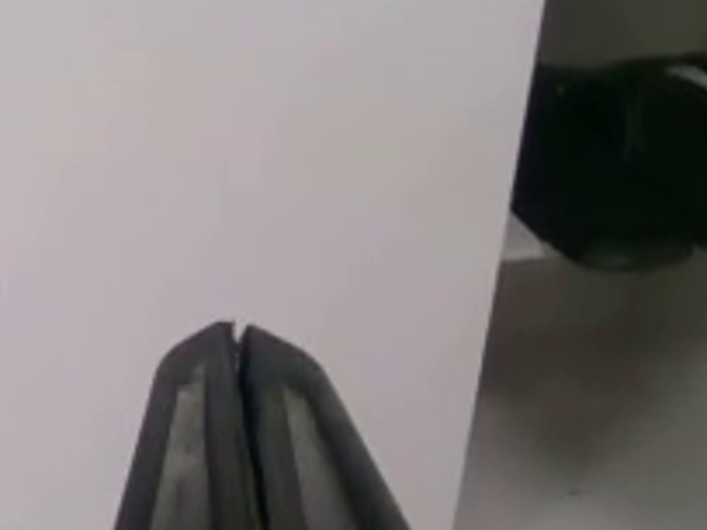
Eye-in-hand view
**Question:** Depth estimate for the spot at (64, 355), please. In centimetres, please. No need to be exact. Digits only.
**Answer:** 52

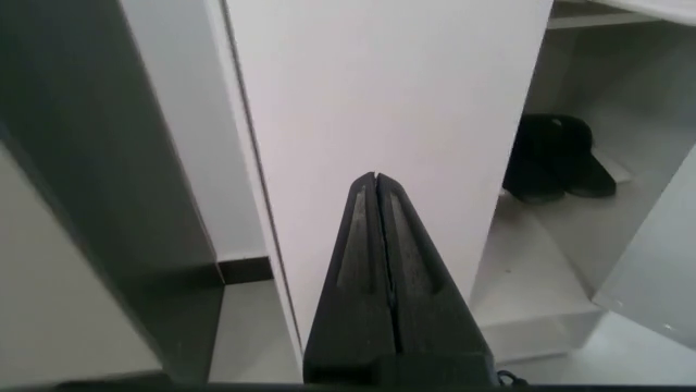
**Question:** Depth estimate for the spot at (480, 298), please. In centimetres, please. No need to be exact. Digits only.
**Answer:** 62

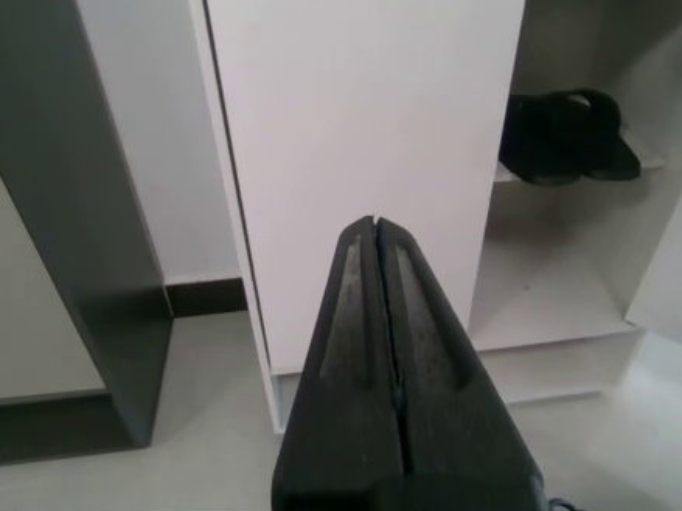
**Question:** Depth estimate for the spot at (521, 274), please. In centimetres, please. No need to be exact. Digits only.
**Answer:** 79

